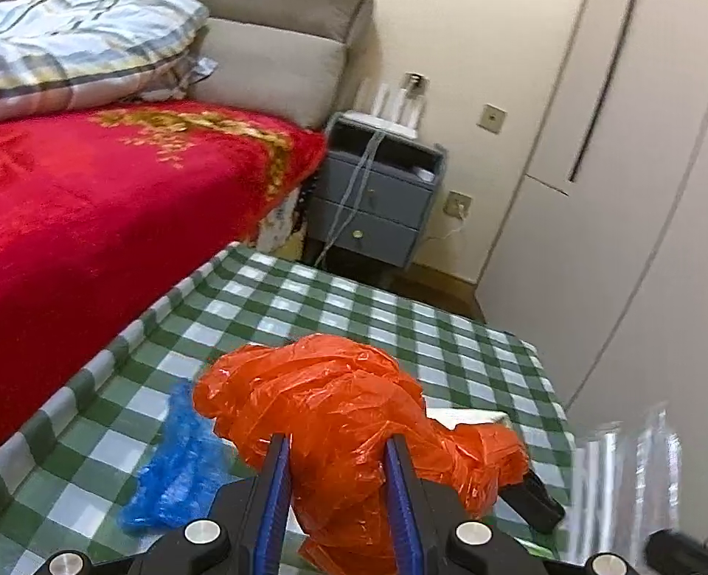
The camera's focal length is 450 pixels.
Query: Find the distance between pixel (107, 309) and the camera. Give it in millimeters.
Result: 328 millimetres.
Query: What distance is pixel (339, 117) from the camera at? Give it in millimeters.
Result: 1261 millimetres.
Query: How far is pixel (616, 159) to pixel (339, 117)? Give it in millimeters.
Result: 762 millimetres.
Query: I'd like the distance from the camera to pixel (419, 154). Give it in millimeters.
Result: 1302 millimetres.
